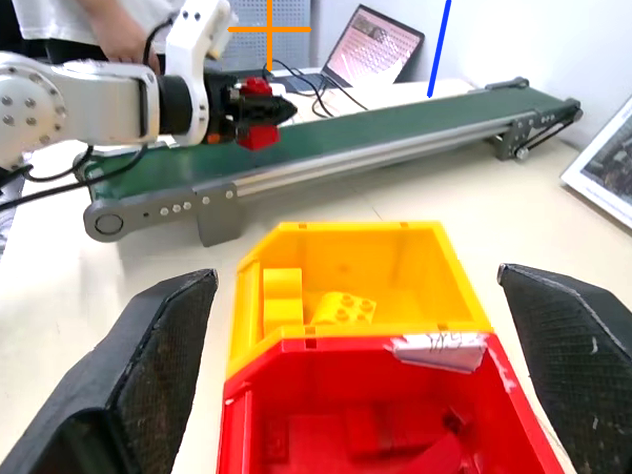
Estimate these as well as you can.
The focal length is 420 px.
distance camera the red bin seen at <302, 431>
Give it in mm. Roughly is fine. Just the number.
275
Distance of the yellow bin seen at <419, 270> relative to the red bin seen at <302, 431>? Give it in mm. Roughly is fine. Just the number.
171
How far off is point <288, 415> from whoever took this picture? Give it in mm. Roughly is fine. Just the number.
279
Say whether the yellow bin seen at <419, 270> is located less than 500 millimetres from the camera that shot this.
yes
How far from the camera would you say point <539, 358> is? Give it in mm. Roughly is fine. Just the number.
84
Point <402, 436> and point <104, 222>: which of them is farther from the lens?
point <104, 222>
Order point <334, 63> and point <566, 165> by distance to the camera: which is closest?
point <566, 165>
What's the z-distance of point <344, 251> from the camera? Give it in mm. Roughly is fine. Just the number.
360
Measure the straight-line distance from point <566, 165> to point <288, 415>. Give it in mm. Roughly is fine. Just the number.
595
